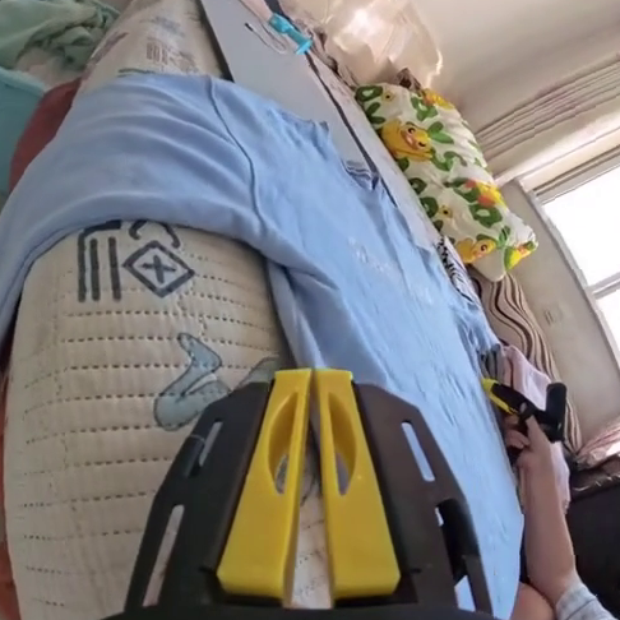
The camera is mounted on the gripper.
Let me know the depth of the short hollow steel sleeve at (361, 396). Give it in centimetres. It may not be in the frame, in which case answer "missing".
missing
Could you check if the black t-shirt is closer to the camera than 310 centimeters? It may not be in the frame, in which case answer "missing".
missing
I want to know how far the spot at (107, 368) is from the blue long sleeve at (297, 223). Give it in centimetres. It may not be in the frame, in which case answer "missing".
~20.4 centimeters
Point to the duck-print pillow, then give the depth in centimetres. It may not be in the frame, in which case answer "missing".
(444, 179), 151.4 centimeters
Locate a quilted bed cover with one point. It may not be in the frame, in which case answer "missing".
(119, 376)
